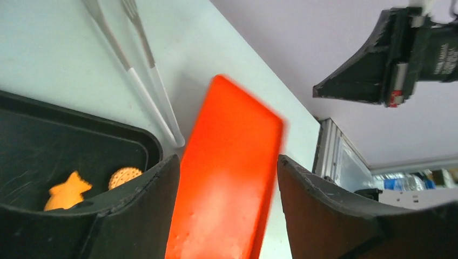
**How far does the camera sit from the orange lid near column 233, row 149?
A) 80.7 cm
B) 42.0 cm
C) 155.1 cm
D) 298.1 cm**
B) 42.0 cm

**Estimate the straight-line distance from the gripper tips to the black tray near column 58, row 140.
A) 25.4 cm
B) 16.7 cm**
A) 25.4 cm

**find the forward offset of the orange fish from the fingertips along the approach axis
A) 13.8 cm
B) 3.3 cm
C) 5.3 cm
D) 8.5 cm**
B) 3.3 cm

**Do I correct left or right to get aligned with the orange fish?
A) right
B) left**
B) left

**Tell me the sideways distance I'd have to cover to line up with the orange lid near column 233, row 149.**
right 0.7 cm

